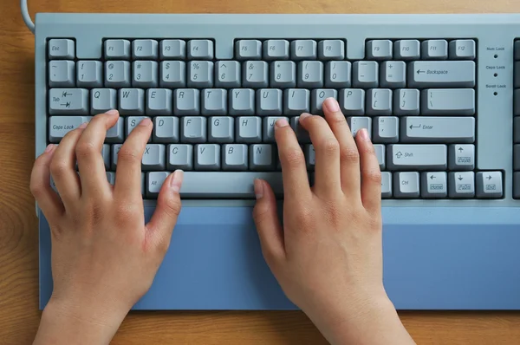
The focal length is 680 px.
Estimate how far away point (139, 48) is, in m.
0.47
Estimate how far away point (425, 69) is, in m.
0.47
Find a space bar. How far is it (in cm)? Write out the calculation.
Position in the image: (226, 184)
Edges: (181, 186), (282, 182)
Size in pixels = √((282 - 181)² + (186 - 182)²) = 101 px
True size ≈ 7.0 cm
Depth = focal length · true size / size in pixels = 680 · 7.0 / 101 = 47.1 cm
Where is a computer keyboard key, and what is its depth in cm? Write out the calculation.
Position in the image: (438, 129)
Edges: (400, 128), (475, 130)
Size in pixels = √((475 - 400)² + (130 - 128)²) = 75 px
True size ≈ 5.2 cm
Depth = focal length · true size / size in pixels = 680 · 5.2 / 75 = 47.1 cm
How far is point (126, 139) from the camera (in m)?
0.47
